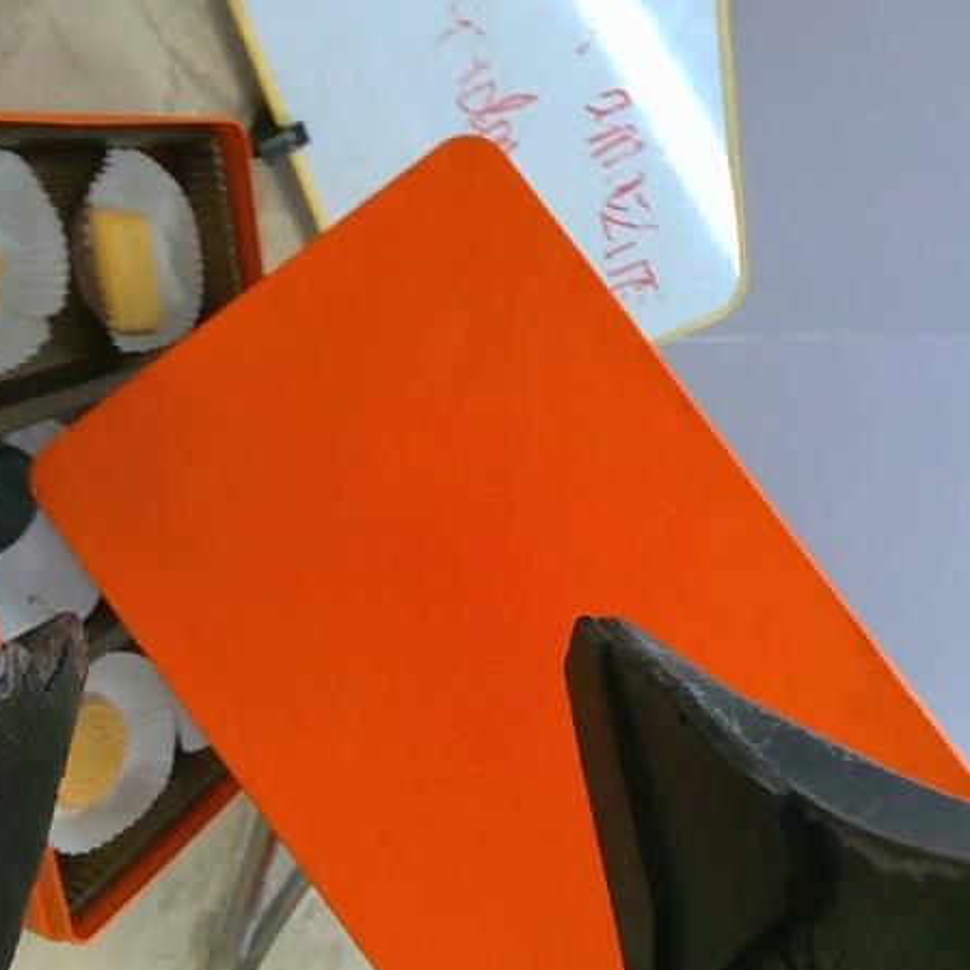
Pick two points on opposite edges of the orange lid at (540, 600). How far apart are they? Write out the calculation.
True size ≈ 20.4 cm
Endpoints: (261, 809), (732, 458)
Apparent size = √((732 − 261)² + (809 − 458)²) = 587 px
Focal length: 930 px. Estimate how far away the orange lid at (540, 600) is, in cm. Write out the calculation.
Distance = focal length × true size / apparent size = 930 × 20.4 / 587 = 32.3 cm
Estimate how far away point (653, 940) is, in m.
0.118
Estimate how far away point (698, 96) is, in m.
0.584
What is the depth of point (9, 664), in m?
0.117
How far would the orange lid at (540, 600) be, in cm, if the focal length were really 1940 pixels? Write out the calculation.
Distance = focal length × true size / apparent size = 1940 × 20.4 / 587 = 67.4 cm
